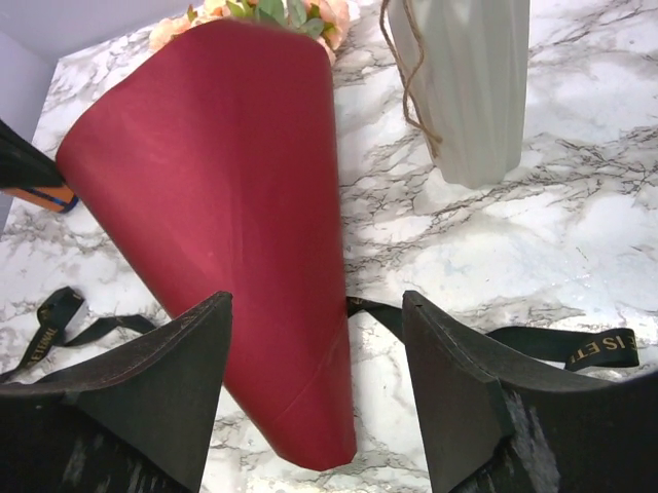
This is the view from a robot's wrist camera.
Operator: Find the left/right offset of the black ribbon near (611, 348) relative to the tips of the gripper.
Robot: Around 0.195 meters to the right.
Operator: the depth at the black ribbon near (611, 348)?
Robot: 0.270 meters from the camera.
